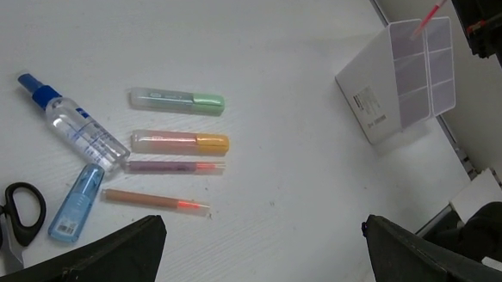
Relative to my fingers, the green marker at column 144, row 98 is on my left.
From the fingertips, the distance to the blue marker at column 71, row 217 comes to 10.4 inches.
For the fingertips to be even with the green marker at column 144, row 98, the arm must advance 10.0 inches.
